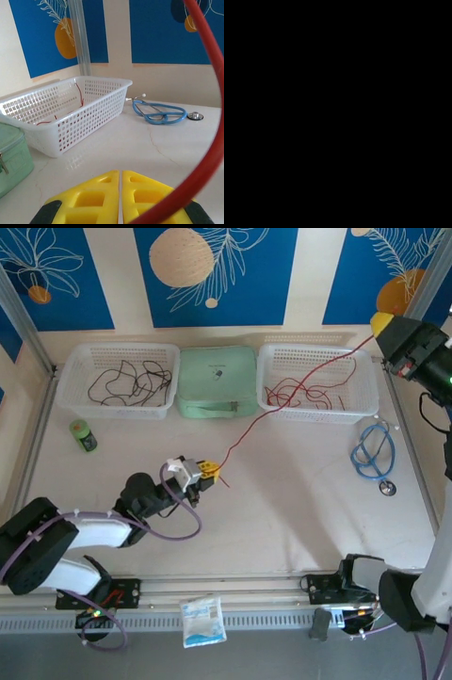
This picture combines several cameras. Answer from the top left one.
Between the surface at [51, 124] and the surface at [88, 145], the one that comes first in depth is the surface at [51, 124].
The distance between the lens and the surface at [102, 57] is 31 inches.
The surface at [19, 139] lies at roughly 14 inches from the camera.
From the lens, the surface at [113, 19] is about 28 inches away.
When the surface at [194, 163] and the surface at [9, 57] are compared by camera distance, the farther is the surface at [9, 57].
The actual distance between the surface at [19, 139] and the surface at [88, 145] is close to 6 inches.
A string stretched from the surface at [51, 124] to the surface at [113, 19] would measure 21 inches.
